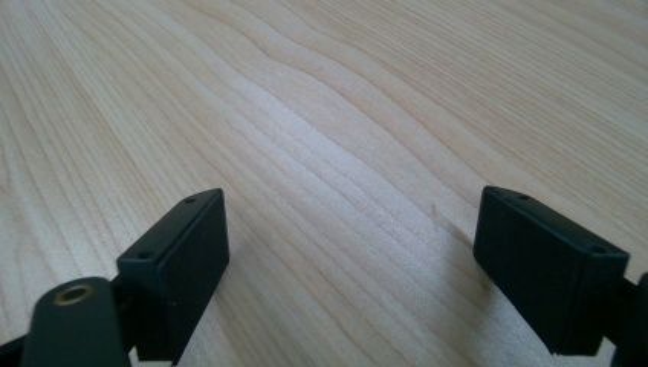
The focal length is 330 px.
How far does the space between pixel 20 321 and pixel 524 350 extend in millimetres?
138

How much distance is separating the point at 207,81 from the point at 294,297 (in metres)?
0.095

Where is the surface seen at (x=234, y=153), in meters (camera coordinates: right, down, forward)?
(-0.032, -0.011, 0.121)

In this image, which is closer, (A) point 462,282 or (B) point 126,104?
(A) point 462,282

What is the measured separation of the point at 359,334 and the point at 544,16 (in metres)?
0.174

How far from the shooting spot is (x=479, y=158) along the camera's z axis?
0.122m

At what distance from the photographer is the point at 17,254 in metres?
0.102

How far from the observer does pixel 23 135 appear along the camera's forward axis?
0.404ft

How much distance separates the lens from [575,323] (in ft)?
0.205

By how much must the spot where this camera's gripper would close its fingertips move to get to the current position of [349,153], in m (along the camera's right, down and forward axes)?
(0.001, -0.020, 0.010)

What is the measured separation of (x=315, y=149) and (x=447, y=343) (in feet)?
0.246

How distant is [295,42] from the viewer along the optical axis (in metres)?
0.150

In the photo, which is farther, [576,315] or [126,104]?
[126,104]

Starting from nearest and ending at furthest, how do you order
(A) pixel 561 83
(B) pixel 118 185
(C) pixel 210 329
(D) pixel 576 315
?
(D) pixel 576 315
(C) pixel 210 329
(B) pixel 118 185
(A) pixel 561 83

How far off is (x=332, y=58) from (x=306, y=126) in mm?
39

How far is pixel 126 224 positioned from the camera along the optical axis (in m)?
0.107

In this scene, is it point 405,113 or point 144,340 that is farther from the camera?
point 405,113

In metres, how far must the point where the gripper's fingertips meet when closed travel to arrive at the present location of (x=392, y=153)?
0.027

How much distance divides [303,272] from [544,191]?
8.9cm

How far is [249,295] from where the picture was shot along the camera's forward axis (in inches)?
3.84

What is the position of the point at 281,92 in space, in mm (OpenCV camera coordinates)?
(-17, -38, 135)

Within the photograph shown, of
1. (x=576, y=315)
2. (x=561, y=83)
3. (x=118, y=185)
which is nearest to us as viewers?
(x=576, y=315)

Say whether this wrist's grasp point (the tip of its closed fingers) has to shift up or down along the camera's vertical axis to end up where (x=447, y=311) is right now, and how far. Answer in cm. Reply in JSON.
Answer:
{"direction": "down", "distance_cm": 2.9}

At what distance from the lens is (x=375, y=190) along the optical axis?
115 mm

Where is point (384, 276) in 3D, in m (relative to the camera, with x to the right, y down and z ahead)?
(0.019, 0.028, 0.101)

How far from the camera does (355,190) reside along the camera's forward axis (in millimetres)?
115

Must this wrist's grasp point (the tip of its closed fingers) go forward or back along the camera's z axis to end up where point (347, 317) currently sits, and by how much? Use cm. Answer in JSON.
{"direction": "back", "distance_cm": 1.7}
